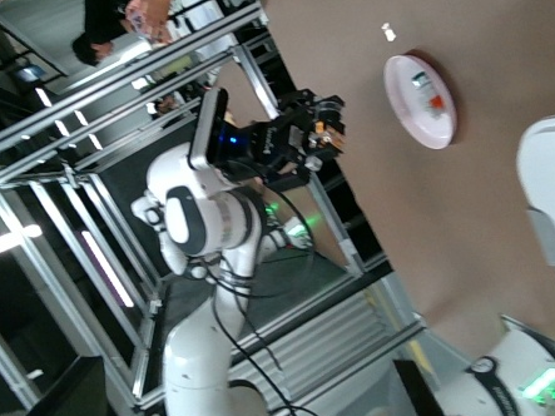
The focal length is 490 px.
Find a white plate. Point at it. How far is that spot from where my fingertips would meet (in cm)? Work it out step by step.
Where the fingertips would meet: at (251, 370), depth ≈ 16.4 cm
White plate: at (421, 100), depth ≈ 84.0 cm
Forward = object depth - fingertip depth = 84.0 - 16.4 = 67.6 cm
Right of the fingertips ≈ 25.0 cm
Down from the fingertips ≈ -22.1 cm
Total distance = √(forward² + right² + down²) = √(67.6² + 25.0² + (-22.1)²) = 75.4 cm
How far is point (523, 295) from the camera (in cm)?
91.0
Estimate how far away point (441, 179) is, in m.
0.962
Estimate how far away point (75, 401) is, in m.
0.128
